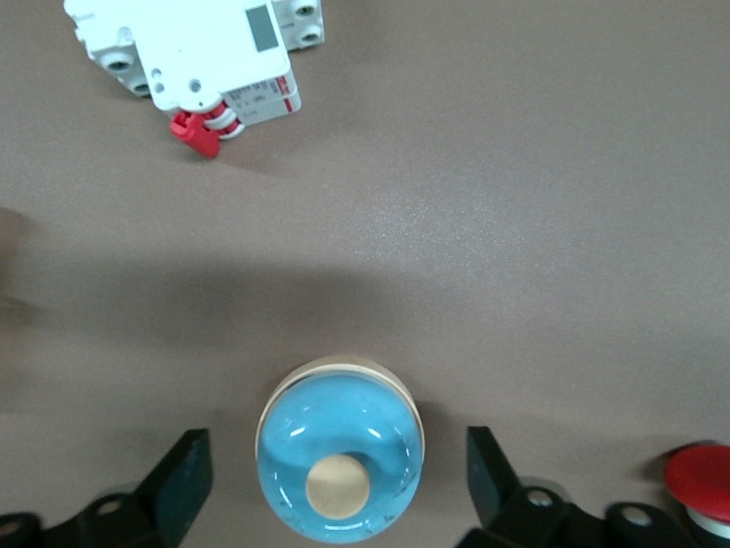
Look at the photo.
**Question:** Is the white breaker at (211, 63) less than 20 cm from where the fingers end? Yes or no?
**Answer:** Yes.

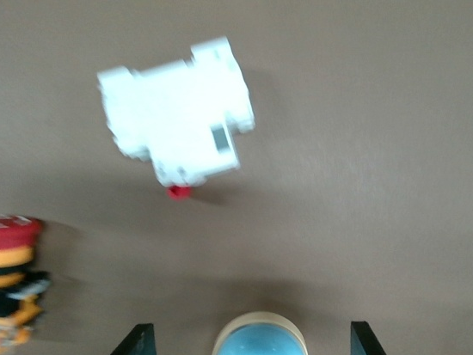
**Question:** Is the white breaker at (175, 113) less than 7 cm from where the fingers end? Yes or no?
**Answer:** No.

